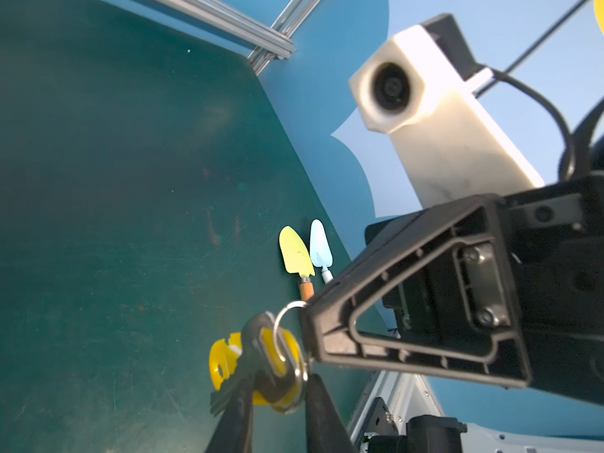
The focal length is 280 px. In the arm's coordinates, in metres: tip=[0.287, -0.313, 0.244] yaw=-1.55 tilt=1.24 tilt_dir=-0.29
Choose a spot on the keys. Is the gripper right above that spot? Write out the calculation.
Keys: pixel (262, 355)
Going straight down, the gripper lands at: (276, 387)
Error right in the image: about -0.003 m
Error up in the image: about 0.010 m
Image right, in the arm's axes = (cos(yaw), sin(yaw)) = (cos(-1.55), sin(-1.55)) = (0.021, -1.000)
Image up, in the arm's axes = (-sin(yaw), cos(yaw)) = (1.000, 0.021)
Move = error right * image right + error up * image up = -0.003 * (0.021, -1.000) + 0.010 * (1.000, 0.021) = (0.010, 0.003) m
Goal = tip + move = (0.287, -0.313) + (0.010, 0.003) = (0.297, -0.310) m
Length of the move = sqrt(0.010^2 + 0.003^2) = 0.010 m
Lined up (within 0.02 m)? 0.010 < 0.02, so yes
